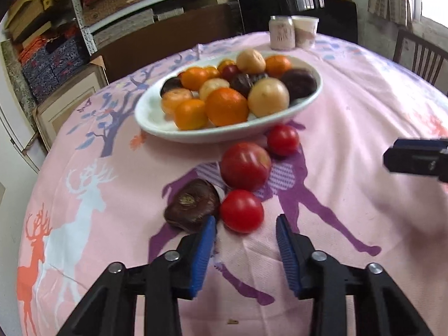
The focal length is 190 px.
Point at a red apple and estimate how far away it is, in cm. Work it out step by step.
Location: (246, 165)
Endpoints: (220, 162), (270, 170)
Apparent span = √((270 − 220)² + (170 − 162)²) = 51 px
Actual span ≈ 3.9 cm
Distance = focal length × actual span / apparent span = 190 × 3.9 / 51 = 14.5 cm
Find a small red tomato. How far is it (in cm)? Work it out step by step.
Location: (242, 211)
Endpoints: (222, 202), (262, 222)
Apparent span = √((262 − 222)² + (222 − 202)²) = 45 px
Actual span ≈ 3.1 cm
Distance = focal length × actual span / apparent span = 190 × 3.1 / 45 = 13.1 cm
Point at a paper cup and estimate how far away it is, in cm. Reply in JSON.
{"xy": [305, 31], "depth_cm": 37.2}
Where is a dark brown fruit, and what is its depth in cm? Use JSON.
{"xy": [192, 205], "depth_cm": 13.6}
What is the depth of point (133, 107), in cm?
30.3
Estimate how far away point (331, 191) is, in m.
0.150
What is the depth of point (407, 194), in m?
0.131
